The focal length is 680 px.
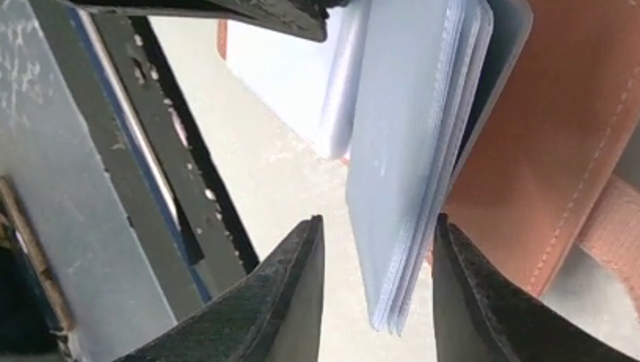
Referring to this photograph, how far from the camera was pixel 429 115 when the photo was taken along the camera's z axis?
0.131m

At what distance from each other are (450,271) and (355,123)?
3.49 inches

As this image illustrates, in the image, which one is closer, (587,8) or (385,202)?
(587,8)

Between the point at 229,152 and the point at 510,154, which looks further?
the point at 229,152

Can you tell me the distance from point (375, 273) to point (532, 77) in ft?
0.201

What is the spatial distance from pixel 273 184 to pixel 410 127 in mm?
143

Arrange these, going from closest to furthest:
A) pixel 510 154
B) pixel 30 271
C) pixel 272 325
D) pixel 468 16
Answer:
pixel 272 325 < pixel 468 16 < pixel 510 154 < pixel 30 271

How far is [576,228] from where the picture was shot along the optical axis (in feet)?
0.485

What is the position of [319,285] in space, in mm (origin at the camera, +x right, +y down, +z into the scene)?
(0, 20, 131)

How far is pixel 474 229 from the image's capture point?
0.173m

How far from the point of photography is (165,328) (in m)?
0.455

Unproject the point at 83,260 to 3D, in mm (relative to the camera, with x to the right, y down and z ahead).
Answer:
(-186, 63, 560)

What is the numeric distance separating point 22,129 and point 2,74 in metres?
0.045

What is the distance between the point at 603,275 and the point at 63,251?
1.738 feet

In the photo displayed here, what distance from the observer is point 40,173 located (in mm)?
564

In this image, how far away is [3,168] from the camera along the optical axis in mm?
675

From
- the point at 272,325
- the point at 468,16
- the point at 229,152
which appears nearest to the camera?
the point at 272,325

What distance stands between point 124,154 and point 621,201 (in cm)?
30.4

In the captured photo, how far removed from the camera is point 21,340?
3.421ft

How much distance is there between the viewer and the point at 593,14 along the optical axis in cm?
13.2

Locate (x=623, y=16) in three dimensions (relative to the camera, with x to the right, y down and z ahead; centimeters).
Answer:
(6.0, -3.3, 12.7)

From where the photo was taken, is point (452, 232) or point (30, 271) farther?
point (30, 271)

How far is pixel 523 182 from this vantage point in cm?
15.6
